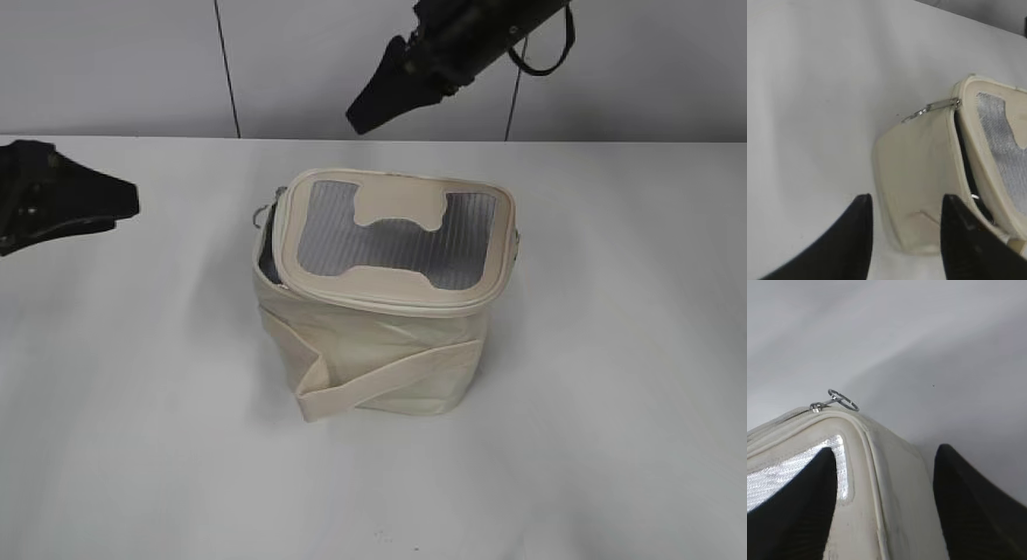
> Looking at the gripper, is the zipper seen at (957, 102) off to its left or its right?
right
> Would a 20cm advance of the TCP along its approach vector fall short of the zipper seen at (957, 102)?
No
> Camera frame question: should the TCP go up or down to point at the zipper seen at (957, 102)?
up
